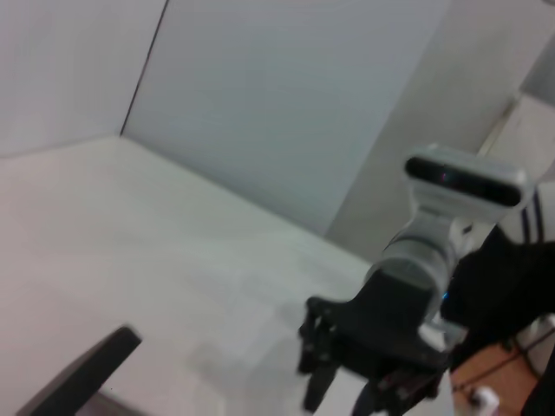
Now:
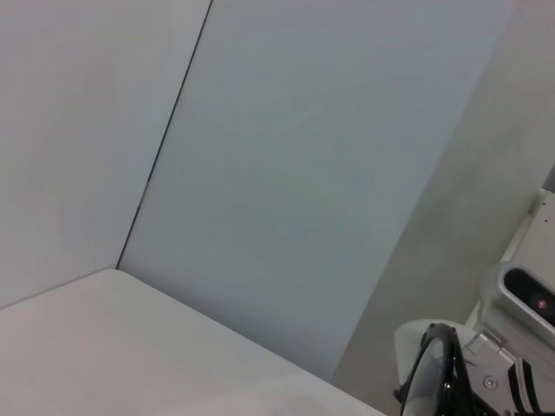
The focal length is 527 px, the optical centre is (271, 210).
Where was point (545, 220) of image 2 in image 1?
[518, 122]
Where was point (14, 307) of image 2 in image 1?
[33, 155]
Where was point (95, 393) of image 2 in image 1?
[121, 227]
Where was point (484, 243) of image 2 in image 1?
[459, 143]
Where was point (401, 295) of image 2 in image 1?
[378, 192]
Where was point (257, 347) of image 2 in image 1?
[257, 210]
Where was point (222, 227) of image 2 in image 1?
[224, 97]
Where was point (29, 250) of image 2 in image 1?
[48, 98]
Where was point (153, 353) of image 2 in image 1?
[166, 204]
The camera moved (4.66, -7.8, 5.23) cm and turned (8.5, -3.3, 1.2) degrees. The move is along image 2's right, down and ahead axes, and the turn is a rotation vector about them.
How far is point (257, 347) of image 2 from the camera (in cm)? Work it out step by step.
Match in image 1: (257, 210)
Lens distortion: small
Corrected for the turn = (257, 210) rotated by (-8.5, 3.3, -1.2) degrees = (288, 289)
Shift in y = 289 − 347 = -58 px
Pixels from centre = 289 − 210 = 79 px
Depth = (focal length × move down − pixels from centre × move ahead) / shift = (527 × (-7.8) − 79 × 5.23) / (-58) = (-4110.6 − 413.17) / (-58) = -4523.77 / (-58) = 78.0 cm
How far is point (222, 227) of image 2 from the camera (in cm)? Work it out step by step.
Match in image 1: (224, 97)
Lens distortion: small
Corrected for the turn = (224, 97) rotated by (-8.5, 3.3, -1.2) degrees = (254, 178)
Shift in y = 178 − 227 = -49 px
Pixels from centre = 178 − 210 = -32 px
Depth = (focal length × move down − pixels from centre × move ahead) / shift = (527 × (-7.8) − (-32) × 5.23) / (-49) = (-4110.6 − (-167.36)) / (-49) = -3943.24 / (-49) = 80.5 cm
